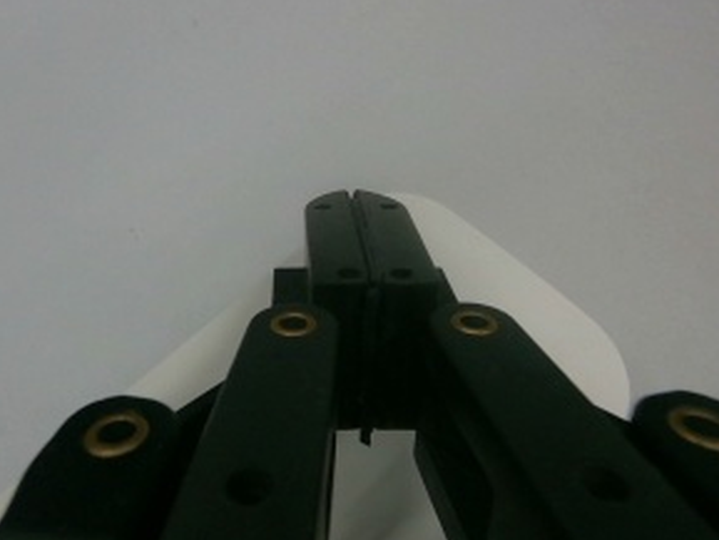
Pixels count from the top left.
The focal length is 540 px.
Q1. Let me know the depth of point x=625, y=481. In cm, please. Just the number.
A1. 5.5

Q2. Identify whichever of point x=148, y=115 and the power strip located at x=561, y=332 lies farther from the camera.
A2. point x=148, y=115

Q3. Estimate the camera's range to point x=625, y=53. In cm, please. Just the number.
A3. 19.7

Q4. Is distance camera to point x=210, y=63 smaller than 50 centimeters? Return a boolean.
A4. True

